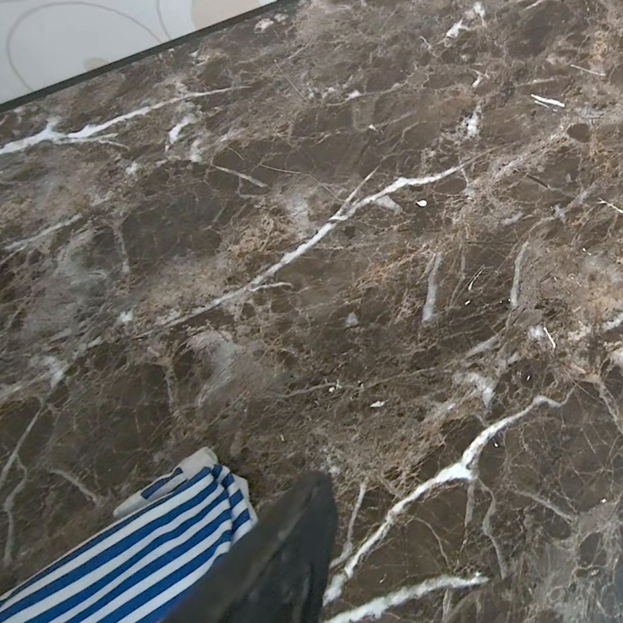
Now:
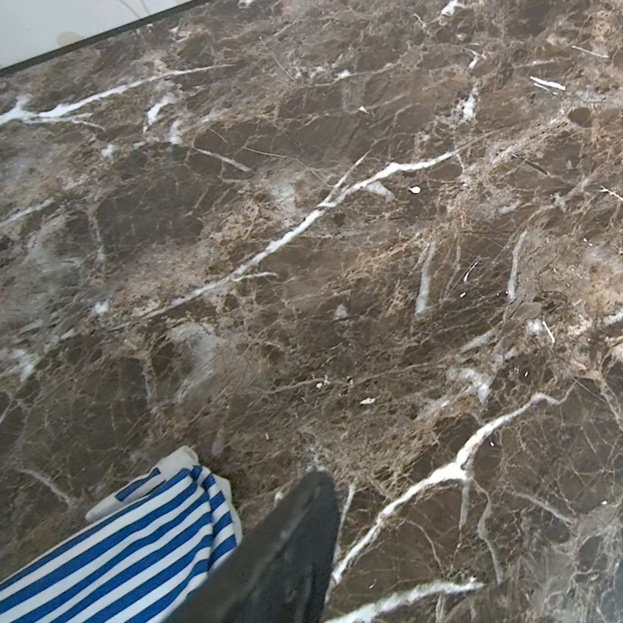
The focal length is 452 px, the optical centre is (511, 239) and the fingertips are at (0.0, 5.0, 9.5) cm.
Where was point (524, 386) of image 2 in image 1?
[527, 389]
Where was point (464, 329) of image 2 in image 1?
[468, 335]
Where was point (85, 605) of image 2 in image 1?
[113, 596]
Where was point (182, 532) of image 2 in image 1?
[203, 528]
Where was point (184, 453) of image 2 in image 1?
[204, 453]
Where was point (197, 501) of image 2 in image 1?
[217, 499]
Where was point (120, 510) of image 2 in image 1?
[145, 507]
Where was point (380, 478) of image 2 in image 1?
[389, 477]
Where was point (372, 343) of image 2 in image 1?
[382, 348]
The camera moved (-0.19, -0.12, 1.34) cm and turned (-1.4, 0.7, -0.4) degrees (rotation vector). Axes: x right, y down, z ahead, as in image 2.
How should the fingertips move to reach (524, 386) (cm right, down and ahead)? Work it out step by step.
Same point in image 1: (527, 389)
Lens distortion: small
Without the rotation = (527, 389) rotated by (1.4, -0.7, 0.4) degrees = (520, 377)
Parallax in y = 377 − 386 = -9 px, too small to triangulate
Estimated depth ≈ 24.3 cm
Right of the camera ≈ 0.7 cm
Down from the camera ≈ 7.4 cm
Offset = (right, down, depth) − fingertips = (0.7, 7.4, 24.3) − (0.0, 5.0, 9.5) = (0.7, 2.4, 14.8) cm
If I closed now, would that point be between the fingertips? no
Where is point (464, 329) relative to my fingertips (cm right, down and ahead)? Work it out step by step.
Same point in image 1: (468, 335)
Lens distortion: small
Without the rotation = (468, 335) rotated by (1.4, -0.7, 0.4) degrees = (462, 323)
Parallax in y = 323 − 329 = -6 px, too small to triangulate
Estimated depth ≈ 25.4 cm
Right of the camera ≈ -2.7 cm
Down from the camera ≈ 4.7 cm
Offset = (right, down, depth) − fingertips = (-2.7, 4.7, 25.4) − (0.0, 5.0, 9.5) = (-2.7, -0.3, 15.9) cm
If I closed now, would that point be between the fingertips? no
